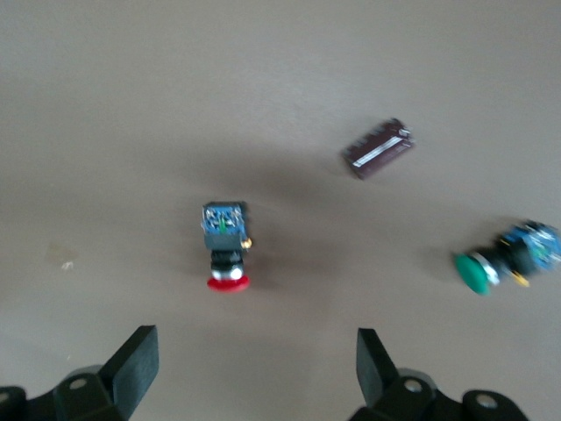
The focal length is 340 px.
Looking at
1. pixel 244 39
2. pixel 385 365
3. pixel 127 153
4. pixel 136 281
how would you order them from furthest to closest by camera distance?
pixel 136 281
pixel 127 153
pixel 244 39
pixel 385 365

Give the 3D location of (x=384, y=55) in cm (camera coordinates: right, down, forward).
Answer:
(8.4, -12.9, 27.9)

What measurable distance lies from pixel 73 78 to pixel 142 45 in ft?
0.228

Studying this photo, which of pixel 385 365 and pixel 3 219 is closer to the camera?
pixel 385 365

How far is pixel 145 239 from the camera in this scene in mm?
325

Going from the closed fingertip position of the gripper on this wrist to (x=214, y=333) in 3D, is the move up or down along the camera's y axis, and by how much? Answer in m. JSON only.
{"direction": "down", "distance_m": 0.065}

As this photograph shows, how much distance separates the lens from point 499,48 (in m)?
0.274

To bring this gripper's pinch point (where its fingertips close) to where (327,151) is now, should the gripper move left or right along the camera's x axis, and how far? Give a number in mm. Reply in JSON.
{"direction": "right", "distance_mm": 50}

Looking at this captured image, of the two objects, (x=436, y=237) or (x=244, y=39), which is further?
(x=436, y=237)

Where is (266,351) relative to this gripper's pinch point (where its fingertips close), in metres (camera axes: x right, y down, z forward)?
(-0.005, 0.083, 0.183)

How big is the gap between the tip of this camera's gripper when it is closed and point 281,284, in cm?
16.7

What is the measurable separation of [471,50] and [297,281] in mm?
250

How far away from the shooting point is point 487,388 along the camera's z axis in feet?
1.133

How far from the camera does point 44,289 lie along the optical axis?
34.3 centimetres

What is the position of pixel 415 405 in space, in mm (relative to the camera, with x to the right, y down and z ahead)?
(38, 55, 96)

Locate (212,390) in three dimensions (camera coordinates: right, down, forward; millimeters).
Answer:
(-75, 192, 361)

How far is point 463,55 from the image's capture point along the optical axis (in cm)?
27.6

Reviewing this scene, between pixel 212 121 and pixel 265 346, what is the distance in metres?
0.226

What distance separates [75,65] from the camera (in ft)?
0.958

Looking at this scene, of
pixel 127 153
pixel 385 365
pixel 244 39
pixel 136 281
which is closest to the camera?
pixel 385 365

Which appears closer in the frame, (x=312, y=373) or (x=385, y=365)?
(x=385, y=365)

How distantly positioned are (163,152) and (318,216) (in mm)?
152

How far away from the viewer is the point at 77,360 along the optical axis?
1.183 ft

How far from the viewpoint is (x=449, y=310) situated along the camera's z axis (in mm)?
328

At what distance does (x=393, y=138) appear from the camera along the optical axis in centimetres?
27.4

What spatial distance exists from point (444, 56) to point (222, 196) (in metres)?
0.223

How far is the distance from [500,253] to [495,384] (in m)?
0.151
